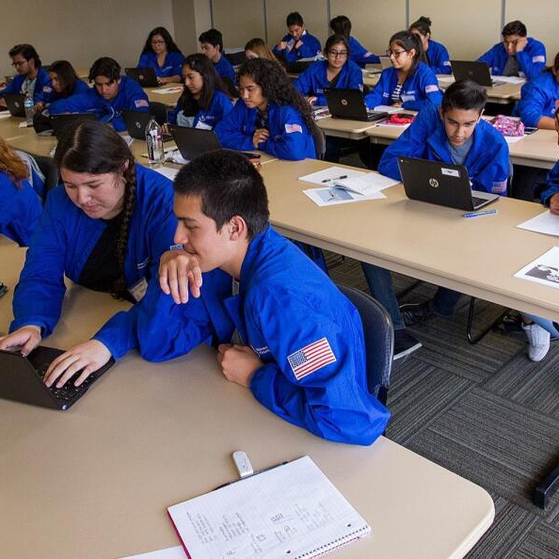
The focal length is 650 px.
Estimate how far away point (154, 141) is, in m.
3.879
